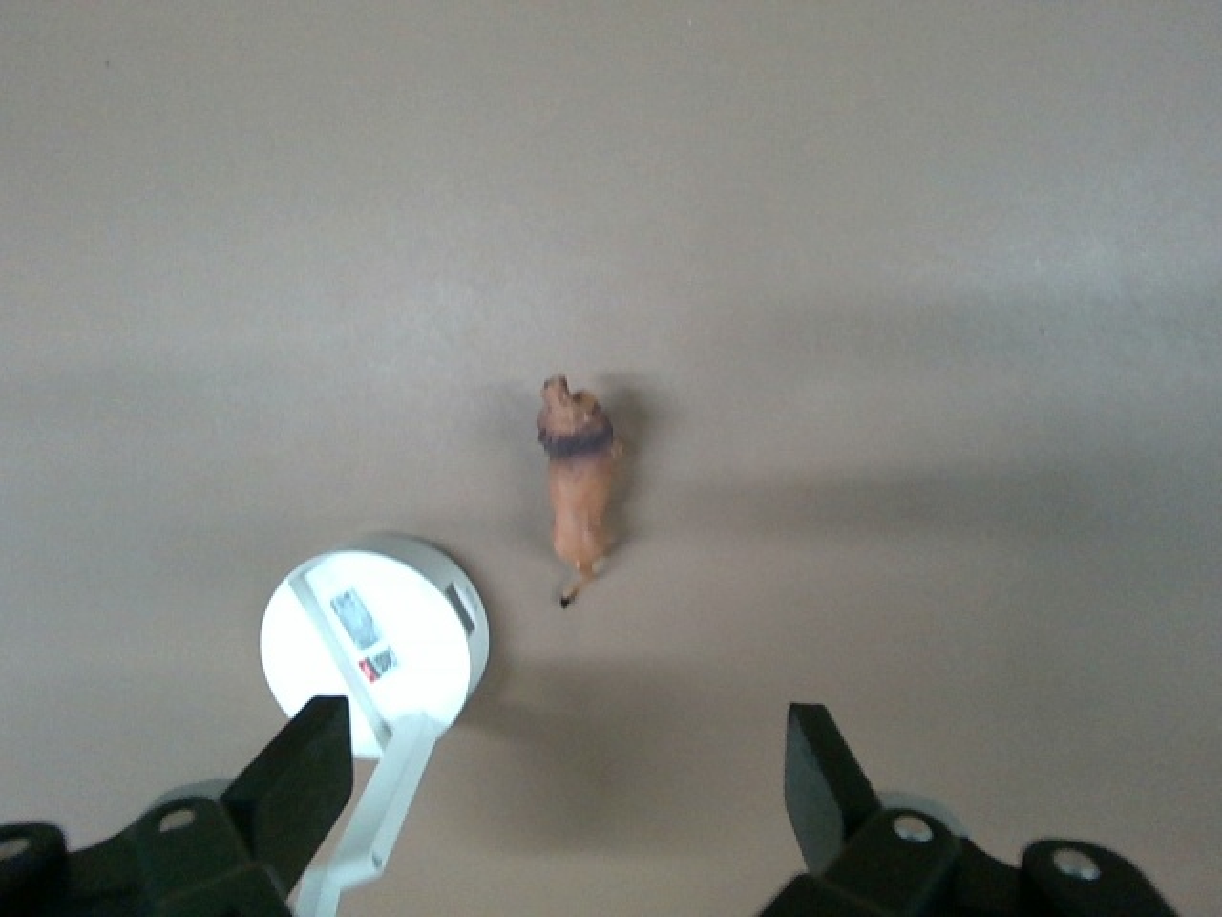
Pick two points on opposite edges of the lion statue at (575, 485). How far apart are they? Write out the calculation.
Real size ≈ 3.1 cm
Edge pixels: (548, 489), (615, 480)
Size in pixels = √((615 − 548)² + (489 − 480)²) = 68 px
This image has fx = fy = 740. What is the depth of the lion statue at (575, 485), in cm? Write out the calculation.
Distance from the camera = focal length × real size ÷ size in pixels = 740 × 3.1 ÷ 68 = 33.7 cm
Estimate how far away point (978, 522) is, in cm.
37.7
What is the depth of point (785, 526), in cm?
38.8
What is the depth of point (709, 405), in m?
0.381
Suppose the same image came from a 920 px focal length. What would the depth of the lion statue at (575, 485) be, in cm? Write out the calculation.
Distance from the camera = focal length × real size ÷ size in pixels = 920 × 3.1 ÷ 68 = 41.9 cm
